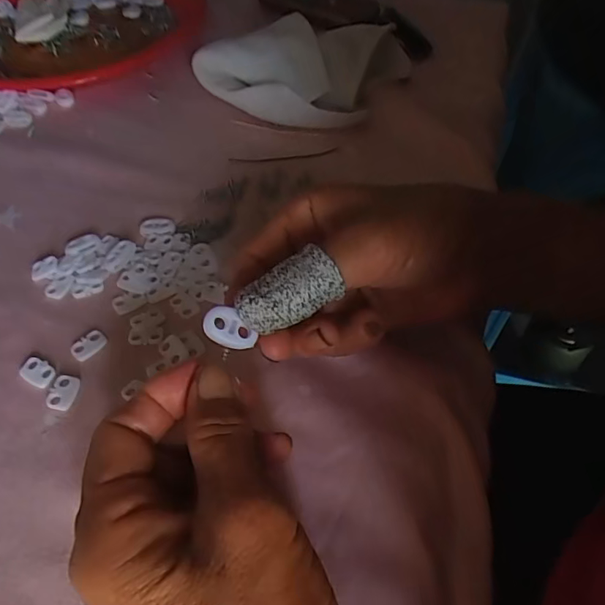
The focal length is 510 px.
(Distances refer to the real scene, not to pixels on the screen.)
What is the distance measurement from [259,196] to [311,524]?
0.703ft

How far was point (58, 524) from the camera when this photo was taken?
8.21 inches

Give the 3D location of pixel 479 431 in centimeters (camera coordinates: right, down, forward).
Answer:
(8.3, 6.1, 24.5)

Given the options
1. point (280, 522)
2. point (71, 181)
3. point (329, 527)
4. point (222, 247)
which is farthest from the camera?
point (71, 181)

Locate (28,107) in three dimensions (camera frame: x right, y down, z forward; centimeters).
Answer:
(-22.1, -15.7, 40.1)

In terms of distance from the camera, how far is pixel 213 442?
0.167 meters

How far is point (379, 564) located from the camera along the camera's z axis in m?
0.201

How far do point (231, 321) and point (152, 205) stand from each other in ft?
0.546

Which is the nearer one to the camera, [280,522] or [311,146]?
[280,522]

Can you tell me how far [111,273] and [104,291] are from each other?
12 mm

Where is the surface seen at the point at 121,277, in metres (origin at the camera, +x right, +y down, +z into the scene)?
(-0.105, -0.014, 0.289)

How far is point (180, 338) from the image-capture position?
26.8cm

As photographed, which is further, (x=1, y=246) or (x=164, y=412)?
(x=1, y=246)

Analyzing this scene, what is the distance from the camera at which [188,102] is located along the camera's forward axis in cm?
41.0

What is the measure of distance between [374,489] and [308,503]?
1.14 inches

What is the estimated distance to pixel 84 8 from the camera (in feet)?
1.633

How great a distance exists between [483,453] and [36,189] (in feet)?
1.047

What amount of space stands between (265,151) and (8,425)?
9.57 inches

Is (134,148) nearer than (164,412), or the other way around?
(164,412)

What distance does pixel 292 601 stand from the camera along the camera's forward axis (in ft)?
0.444

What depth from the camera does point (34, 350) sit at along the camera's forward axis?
26.3 cm

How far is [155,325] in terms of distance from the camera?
27.3cm

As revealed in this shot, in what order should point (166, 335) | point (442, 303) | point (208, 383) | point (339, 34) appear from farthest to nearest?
point (339, 34), point (166, 335), point (442, 303), point (208, 383)
